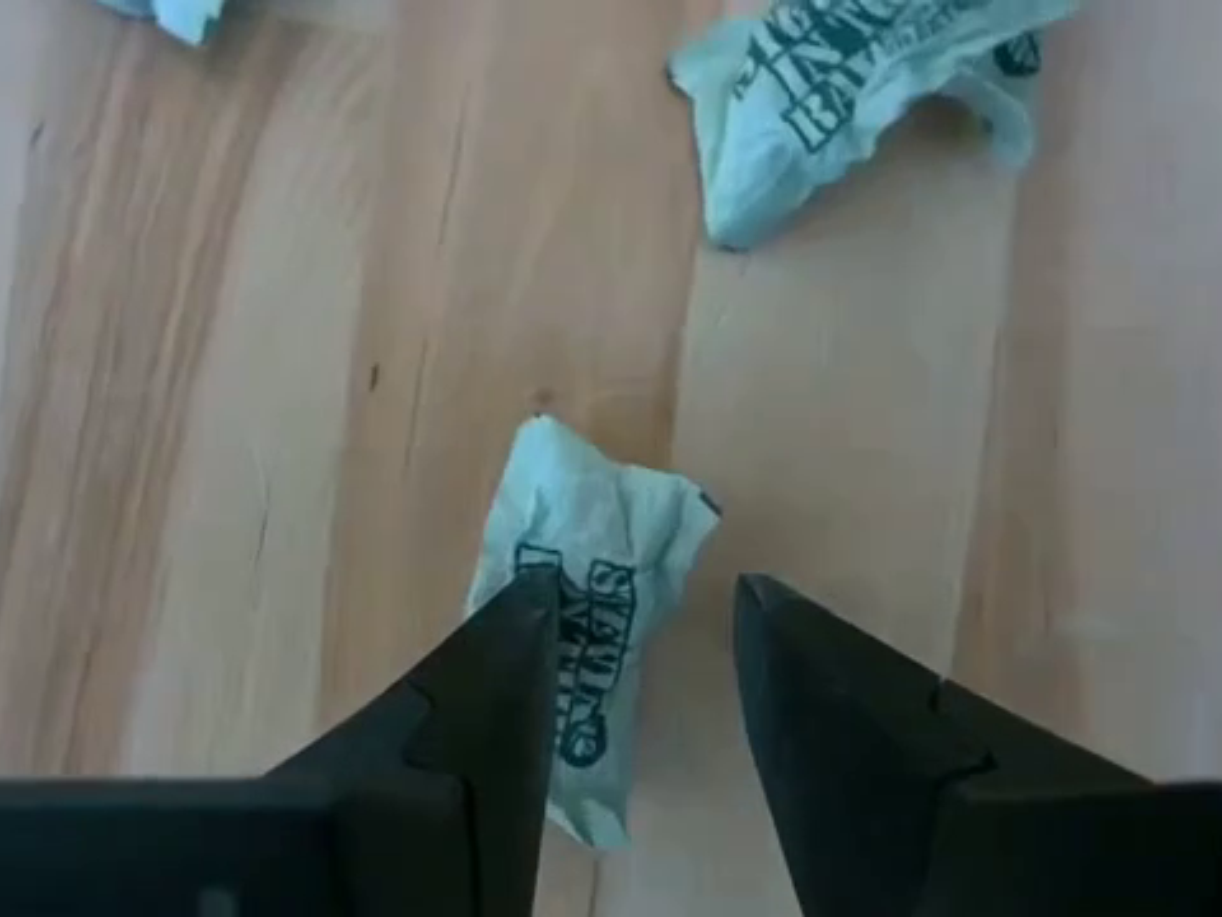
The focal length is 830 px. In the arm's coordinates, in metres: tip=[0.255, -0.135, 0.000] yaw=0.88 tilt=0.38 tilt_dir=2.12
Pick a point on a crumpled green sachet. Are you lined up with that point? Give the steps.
Crumpled green sachet: at (586, 612)
Where the gripper would land: (648, 610)
Gap right in the image ≈ -0.009 m
Gap up in the image ≈ 0.002 m
Image right, in the arm's axes = (cos(yaw), sin(yaw)) = (cos(0.88), sin(0.88)) = (0.637, 0.771)
Image up, in the arm's axes = (-sin(yaw), cos(yaw)) = (-0.771, 0.637)
Move = gap right × image right + gap up × image up = -0.009 × (0.637, 0.771) + 0.002 × (-0.771, 0.637) = (-0.007, -0.006) m
Target = tip + move = (0.255, -0.135) + (-0.007, -0.006) = (0.248, -0.141) m
Length of the move = √((-0.007)² + (-0.006)²) = 0.009 m
Lined up (within 0.02 m)? 0.009 < 0.02, so yes
